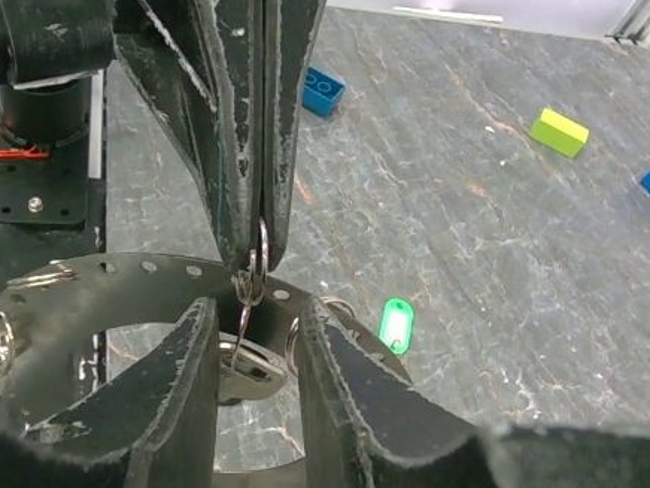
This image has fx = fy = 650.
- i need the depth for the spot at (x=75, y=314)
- about 0.156 meters
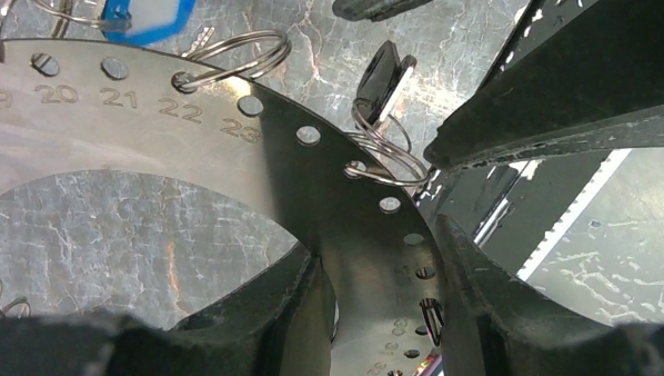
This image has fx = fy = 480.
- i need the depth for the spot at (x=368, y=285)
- about 0.111 meters
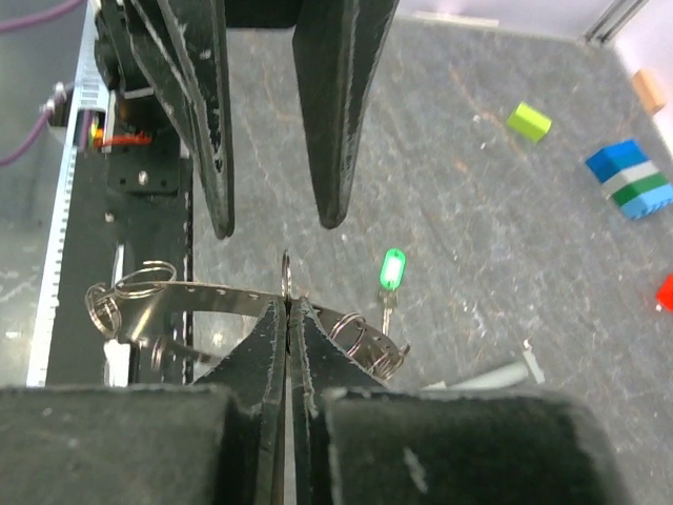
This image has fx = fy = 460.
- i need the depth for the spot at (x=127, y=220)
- about 0.429 meters
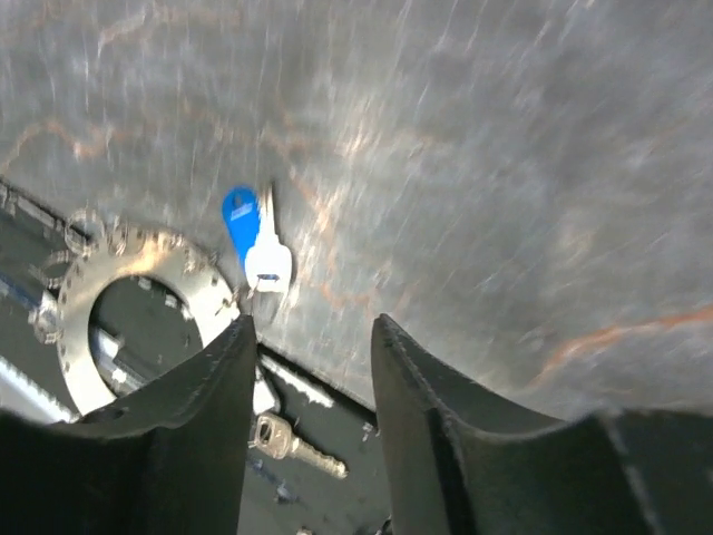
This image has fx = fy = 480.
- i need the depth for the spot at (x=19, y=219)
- about 0.296 meters
